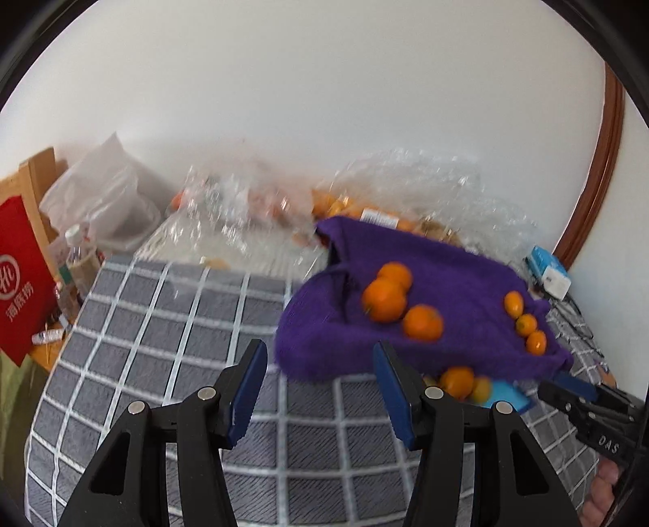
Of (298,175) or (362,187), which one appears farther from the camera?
(298,175)

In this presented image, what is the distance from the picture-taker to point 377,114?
0.35m

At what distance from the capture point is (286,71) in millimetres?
305

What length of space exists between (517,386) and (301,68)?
0.55 m

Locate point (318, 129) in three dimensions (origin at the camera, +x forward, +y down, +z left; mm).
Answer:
(374, -260, 6)

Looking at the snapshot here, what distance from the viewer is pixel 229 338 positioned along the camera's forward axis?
0.641ft

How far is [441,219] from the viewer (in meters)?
0.40

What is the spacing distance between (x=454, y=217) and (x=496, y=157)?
0.19 meters

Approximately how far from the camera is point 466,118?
0.34m

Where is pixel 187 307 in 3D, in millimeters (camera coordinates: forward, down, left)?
(204, 25, 124)

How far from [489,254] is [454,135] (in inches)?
9.27

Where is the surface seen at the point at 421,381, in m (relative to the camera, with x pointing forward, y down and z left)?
(0.081, 0.037, -0.037)

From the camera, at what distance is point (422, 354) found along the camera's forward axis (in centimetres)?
18.4

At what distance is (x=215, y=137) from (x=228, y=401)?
1.503 feet

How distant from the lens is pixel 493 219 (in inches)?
15.58

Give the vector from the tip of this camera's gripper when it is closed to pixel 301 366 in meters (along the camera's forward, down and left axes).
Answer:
(0.044, 0.028, 0.015)

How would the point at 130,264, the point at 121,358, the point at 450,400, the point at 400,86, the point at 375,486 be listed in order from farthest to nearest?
1. the point at 400,86
2. the point at 130,264
3. the point at 121,358
4. the point at 375,486
5. the point at 450,400

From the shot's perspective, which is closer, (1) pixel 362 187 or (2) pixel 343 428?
(2) pixel 343 428

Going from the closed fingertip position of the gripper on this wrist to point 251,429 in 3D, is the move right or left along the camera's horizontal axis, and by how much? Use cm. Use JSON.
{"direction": "left", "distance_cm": 4.8}

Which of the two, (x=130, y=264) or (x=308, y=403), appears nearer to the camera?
(x=308, y=403)

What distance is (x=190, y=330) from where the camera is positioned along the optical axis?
190 mm

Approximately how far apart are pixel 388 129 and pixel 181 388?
467 mm

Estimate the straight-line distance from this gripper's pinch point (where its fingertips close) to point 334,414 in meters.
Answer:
0.07

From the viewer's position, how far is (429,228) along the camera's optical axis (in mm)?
402

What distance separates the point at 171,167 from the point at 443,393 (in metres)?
0.55

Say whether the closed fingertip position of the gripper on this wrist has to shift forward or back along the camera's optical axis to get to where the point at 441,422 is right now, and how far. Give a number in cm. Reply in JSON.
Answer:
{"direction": "back", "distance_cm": 7.1}

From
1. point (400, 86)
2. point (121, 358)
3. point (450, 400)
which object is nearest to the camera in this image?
point (450, 400)
